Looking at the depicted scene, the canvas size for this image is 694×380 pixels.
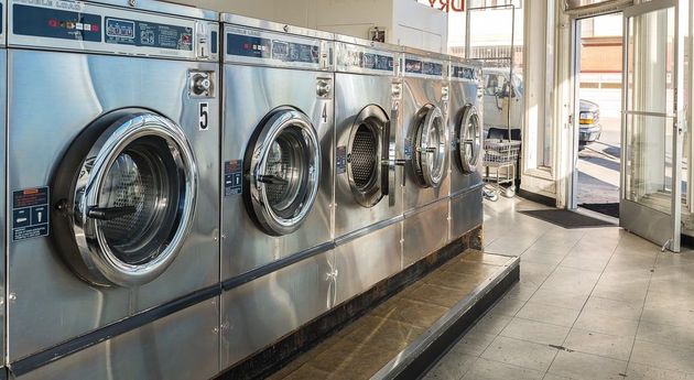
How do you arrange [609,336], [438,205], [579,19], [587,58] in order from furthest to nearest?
1. [587,58]
2. [579,19]
3. [438,205]
4. [609,336]

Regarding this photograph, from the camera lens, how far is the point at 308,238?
3.10 metres

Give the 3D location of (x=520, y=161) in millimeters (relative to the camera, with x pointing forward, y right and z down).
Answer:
(9734, 2567, -424)

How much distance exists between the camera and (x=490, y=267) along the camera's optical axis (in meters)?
4.78

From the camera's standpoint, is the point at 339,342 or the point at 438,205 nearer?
the point at 339,342

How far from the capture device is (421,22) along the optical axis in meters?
4.95

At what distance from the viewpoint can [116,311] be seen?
6.74ft

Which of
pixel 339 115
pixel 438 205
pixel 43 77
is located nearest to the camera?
pixel 43 77

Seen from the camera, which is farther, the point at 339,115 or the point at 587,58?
the point at 587,58

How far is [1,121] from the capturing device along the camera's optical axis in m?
1.69

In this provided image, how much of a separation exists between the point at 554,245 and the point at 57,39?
5.46m

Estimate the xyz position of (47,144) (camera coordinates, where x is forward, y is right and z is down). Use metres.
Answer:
(1.81, -0.82, -0.12)

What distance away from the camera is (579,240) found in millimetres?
6602

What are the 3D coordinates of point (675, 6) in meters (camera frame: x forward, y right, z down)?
(5.92, 2.96, -1.66)

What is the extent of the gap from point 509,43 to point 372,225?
8869 millimetres

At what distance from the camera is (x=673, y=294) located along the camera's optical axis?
4766mm

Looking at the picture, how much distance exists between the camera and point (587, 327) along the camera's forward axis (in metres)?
4.05

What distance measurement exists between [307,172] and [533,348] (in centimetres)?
170

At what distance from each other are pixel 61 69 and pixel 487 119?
965 cm

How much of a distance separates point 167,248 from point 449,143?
10.1ft

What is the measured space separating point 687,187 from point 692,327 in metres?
2.60

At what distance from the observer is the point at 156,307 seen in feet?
7.30

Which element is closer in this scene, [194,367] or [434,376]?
[194,367]
